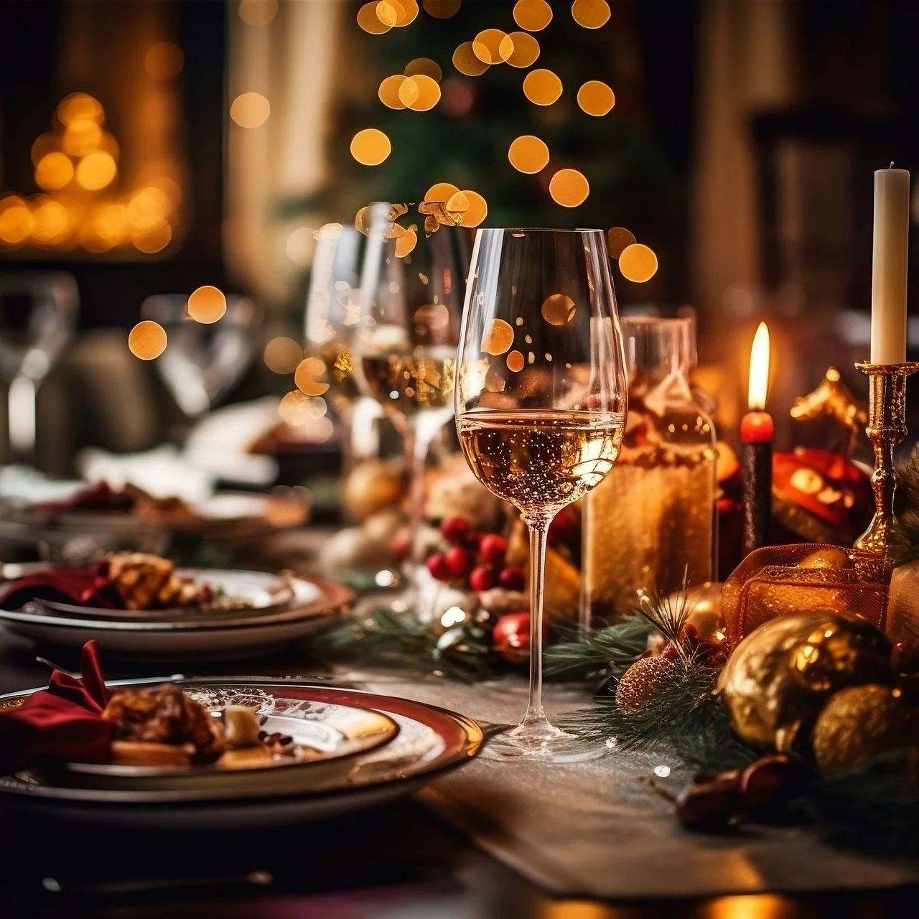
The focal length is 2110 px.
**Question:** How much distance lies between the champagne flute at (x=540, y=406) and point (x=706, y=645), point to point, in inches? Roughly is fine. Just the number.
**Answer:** 6

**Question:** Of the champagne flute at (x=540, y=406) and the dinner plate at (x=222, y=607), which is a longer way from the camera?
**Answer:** dinner plate

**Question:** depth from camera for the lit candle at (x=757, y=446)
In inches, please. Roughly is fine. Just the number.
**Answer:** 43

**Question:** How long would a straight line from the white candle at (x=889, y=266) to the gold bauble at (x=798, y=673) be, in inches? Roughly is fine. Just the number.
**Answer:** 9

